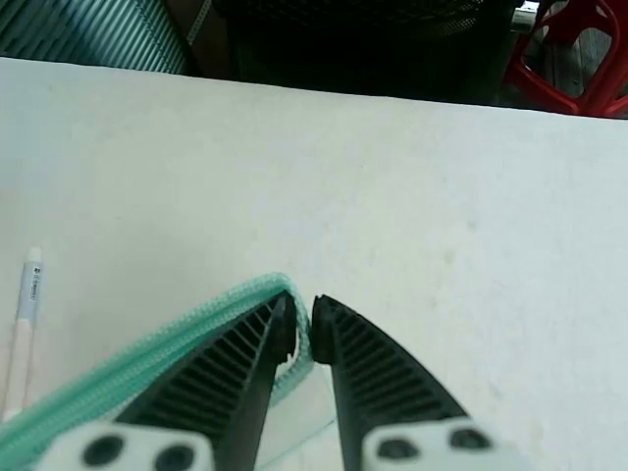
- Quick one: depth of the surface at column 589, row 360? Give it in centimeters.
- roughly 31.3 centimeters
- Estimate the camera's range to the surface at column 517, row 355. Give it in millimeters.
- roughly 316 millimeters
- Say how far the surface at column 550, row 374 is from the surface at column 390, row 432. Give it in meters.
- roughly 0.278 meters
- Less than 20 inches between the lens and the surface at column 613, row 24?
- no
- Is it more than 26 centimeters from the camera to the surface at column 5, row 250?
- yes
